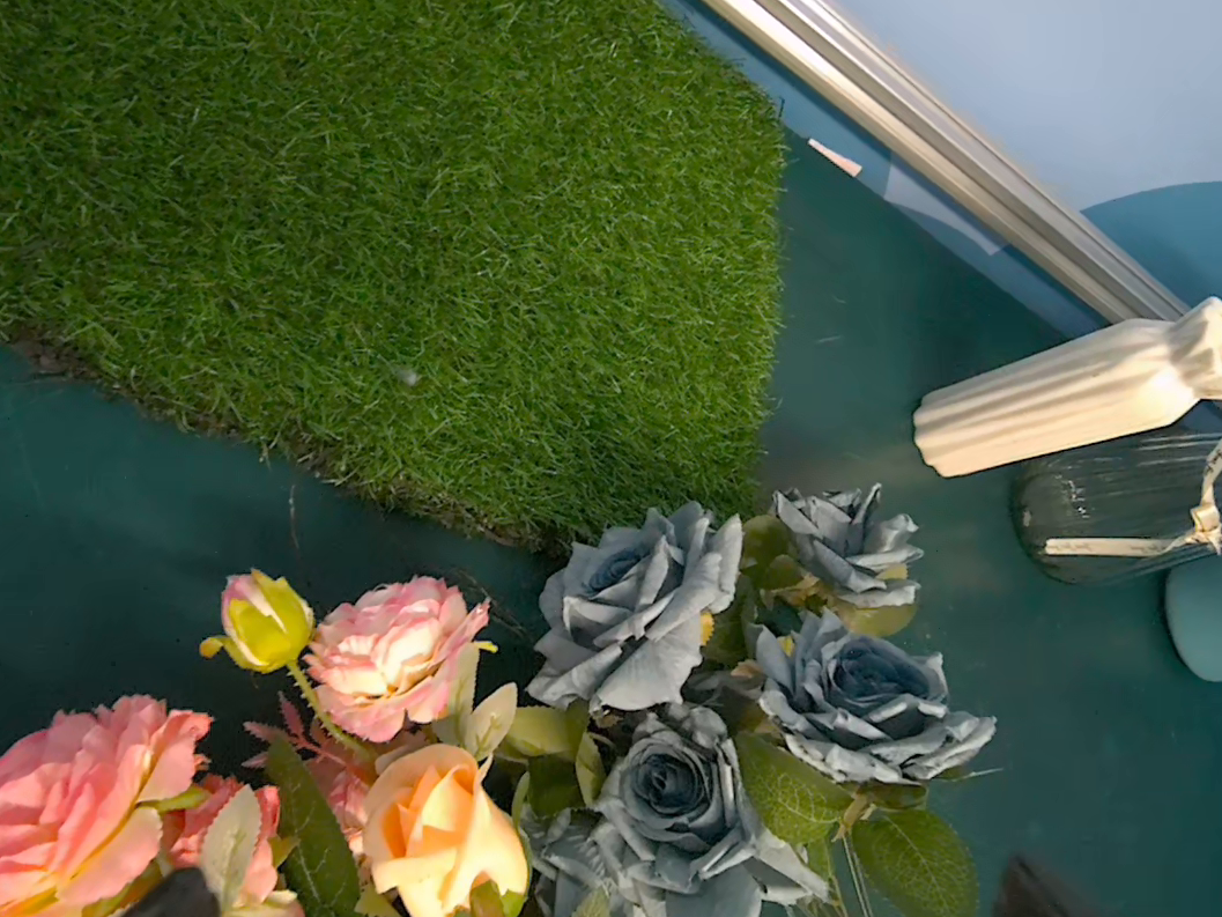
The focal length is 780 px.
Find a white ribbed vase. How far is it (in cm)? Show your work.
Pixel: (1124, 377)
Endpoints: (1069, 342), (1096, 442)
Size in pixels = sqrt((1096 - 1069)**2 + (442 - 342)**2) = 104 px
Actual size ~ 5.6 cm
Depth = focal length * actual size / size in pixels = 780 * 5.6 / 104 = 42.0 cm
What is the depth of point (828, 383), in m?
0.497
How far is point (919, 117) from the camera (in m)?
0.471
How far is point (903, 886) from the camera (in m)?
0.254
